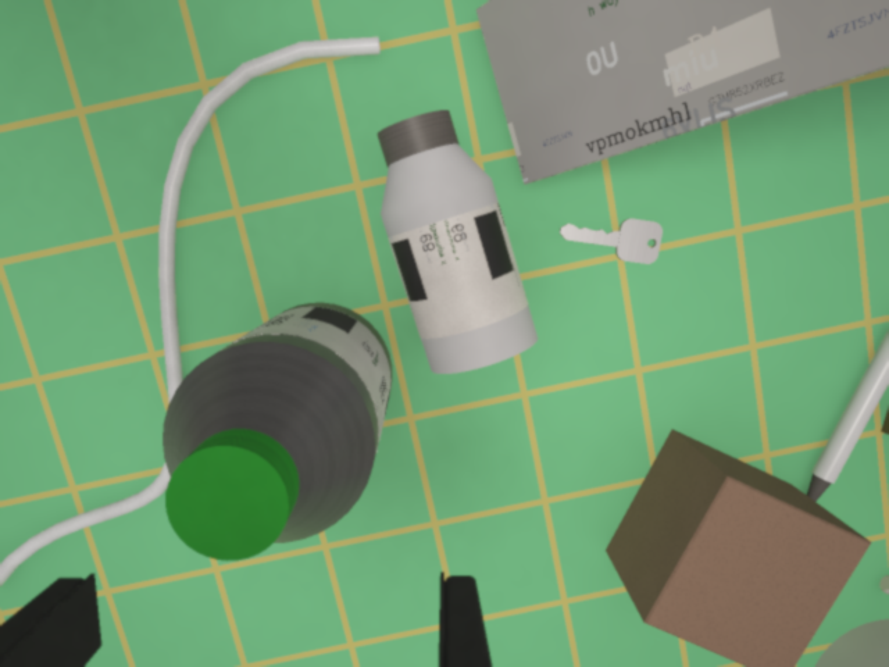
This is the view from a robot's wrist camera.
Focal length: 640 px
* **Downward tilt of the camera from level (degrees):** 80
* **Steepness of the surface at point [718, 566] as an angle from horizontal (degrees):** 0
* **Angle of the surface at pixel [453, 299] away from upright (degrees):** 76
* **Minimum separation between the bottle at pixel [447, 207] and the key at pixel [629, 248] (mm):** 29
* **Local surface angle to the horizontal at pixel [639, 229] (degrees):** 0
